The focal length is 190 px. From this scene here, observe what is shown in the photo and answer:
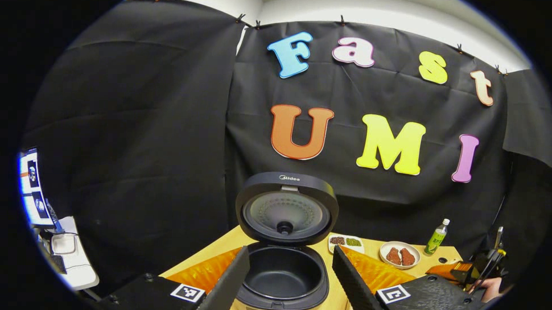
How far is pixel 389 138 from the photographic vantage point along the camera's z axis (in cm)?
75.0

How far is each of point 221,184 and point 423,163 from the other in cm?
110.3

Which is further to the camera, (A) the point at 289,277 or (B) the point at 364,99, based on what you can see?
(B) the point at 364,99

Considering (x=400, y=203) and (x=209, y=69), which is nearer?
(x=400, y=203)

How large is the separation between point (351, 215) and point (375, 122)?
1.802 feet

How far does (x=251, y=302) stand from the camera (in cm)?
22.8

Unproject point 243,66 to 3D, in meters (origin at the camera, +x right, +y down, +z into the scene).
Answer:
(-0.209, -0.617, 0.981)

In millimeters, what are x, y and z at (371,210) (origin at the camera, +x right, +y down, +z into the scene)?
(478, 310, 778)

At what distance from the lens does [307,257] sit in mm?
384

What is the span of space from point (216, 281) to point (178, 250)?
0.988 metres

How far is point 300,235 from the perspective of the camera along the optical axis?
40.8 centimetres

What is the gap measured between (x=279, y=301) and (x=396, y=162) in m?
0.821

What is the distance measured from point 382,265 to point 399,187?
842 mm

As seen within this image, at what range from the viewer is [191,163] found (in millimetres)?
851

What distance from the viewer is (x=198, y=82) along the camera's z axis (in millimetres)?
809

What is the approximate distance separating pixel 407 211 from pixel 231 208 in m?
1.001

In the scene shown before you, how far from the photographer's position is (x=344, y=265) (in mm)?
100

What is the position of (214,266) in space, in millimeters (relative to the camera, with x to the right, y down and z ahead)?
(-45, 84, 98)

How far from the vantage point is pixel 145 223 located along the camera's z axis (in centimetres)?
63.6

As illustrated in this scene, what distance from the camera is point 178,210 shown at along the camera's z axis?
2.601 ft

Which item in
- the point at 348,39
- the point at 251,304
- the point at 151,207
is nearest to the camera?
the point at 251,304

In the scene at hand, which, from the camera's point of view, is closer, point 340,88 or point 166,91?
point 166,91

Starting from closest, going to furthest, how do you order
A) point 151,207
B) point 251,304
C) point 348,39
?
point 251,304 → point 151,207 → point 348,39
